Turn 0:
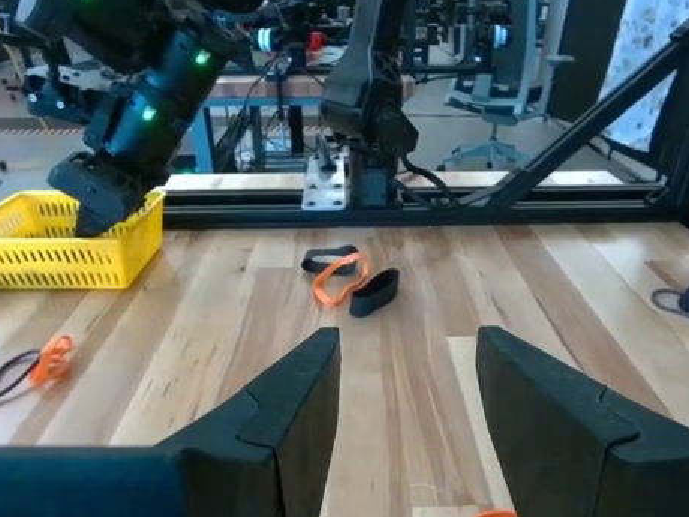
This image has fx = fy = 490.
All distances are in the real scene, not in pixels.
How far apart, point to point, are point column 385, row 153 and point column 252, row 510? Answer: 0.483 meters
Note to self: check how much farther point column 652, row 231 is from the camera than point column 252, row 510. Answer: 0.481 meters
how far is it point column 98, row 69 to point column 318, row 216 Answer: 0.253 meters
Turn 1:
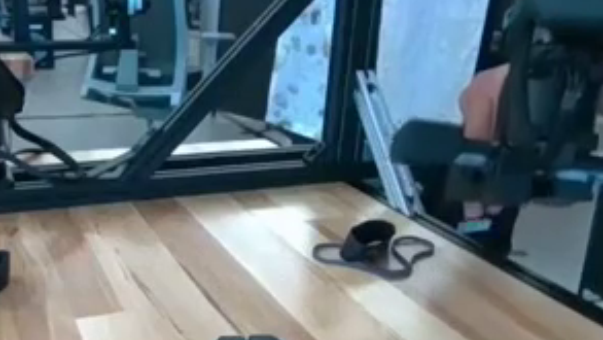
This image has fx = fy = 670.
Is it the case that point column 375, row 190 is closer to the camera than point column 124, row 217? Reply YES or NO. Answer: NO
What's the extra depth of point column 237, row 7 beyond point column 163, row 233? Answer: 3.494 meters
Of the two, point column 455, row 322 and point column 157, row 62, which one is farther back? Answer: point column 157, row 62
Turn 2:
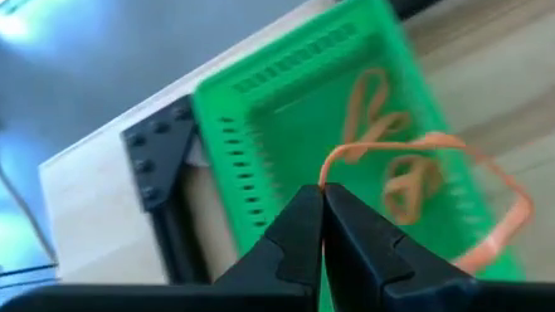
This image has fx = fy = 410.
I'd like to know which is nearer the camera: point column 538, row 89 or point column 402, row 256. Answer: point column 402, row 256
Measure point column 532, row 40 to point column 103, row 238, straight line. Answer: 0.313 meters
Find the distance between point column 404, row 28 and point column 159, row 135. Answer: 0.171 meters
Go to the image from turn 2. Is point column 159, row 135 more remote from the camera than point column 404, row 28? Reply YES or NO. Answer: YES
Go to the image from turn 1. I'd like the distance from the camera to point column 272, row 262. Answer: 0.495 meters
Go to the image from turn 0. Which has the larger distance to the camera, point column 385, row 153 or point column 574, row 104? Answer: point column 574, row 104
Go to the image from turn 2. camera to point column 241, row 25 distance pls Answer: 1.306 meters
